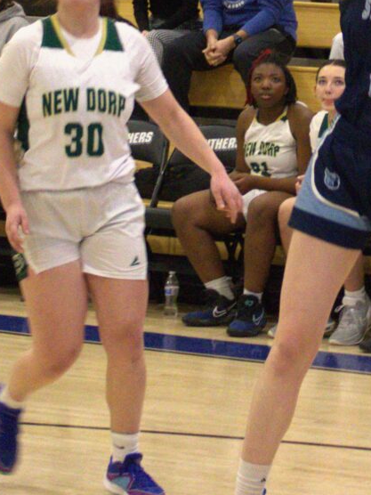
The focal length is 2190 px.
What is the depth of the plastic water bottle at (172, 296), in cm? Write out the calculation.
Edge pixels: (171, 270), (170, 316)
True size: about 23.4 cm
Apparent size = sqrt((171 - 170)^2 + (316 - 270)^2) = 46 px
Distance = focal length * true size / apparent size = 2190 * 23.4 / 46 = 1114.0 cm
